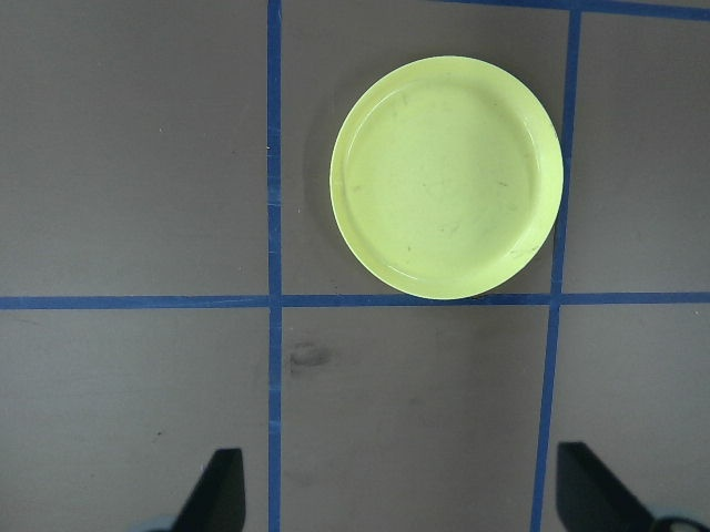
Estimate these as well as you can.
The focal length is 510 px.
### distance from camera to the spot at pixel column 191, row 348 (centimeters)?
41.0

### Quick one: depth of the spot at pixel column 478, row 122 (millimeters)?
407

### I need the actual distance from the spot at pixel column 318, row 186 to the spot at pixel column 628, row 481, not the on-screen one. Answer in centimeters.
39.7

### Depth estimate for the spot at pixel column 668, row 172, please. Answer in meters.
0.437

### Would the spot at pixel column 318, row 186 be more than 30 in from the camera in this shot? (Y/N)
N

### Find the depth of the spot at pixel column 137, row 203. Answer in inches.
15.2

